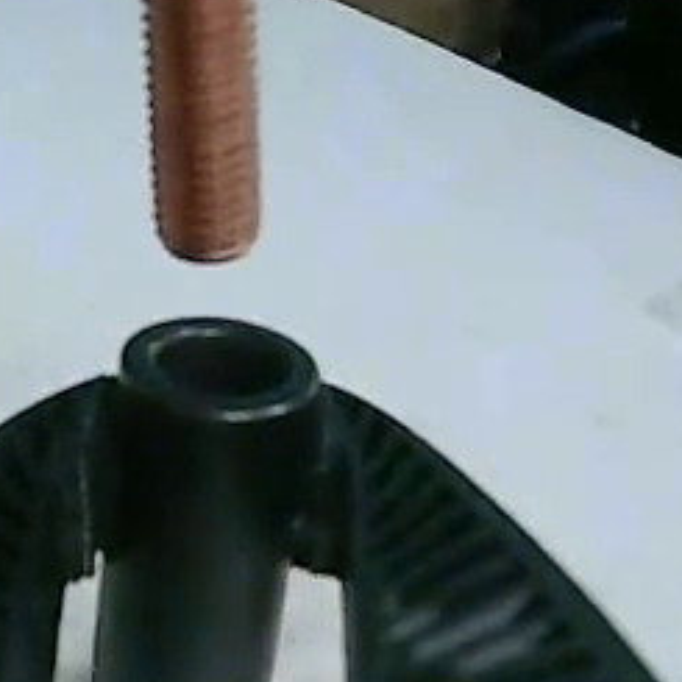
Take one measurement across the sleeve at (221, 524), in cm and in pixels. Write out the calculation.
Real size ≈ 2.0 cm
Edges: (106, 515), (306, 531)
Size in the image = sqrt((306 - 106)^2 + (531 - 515)^2) = 201 px
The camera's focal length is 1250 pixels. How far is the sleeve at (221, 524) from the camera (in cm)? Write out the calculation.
Depth = focal length * real size / size in the image = 1250 * 2.0 / 201 = 12.4 cm
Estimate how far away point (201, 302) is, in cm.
34.8
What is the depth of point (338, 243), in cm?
38.0
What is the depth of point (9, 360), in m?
0.316
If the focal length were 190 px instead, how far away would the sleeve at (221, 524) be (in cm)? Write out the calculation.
Depth = focal length * real size / size in the image = 190 * 2.0 / 201 = 1.9 cm
